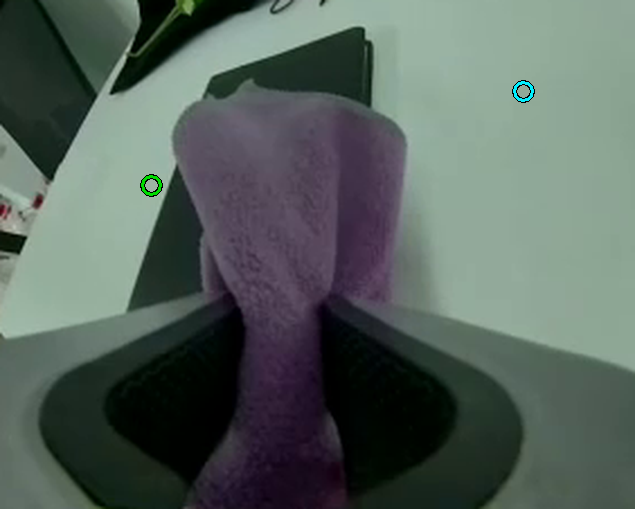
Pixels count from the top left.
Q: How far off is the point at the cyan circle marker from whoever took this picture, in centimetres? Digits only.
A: 14.4
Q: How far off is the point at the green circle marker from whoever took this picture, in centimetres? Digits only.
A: 27.0
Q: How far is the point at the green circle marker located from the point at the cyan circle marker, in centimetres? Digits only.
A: 28.0
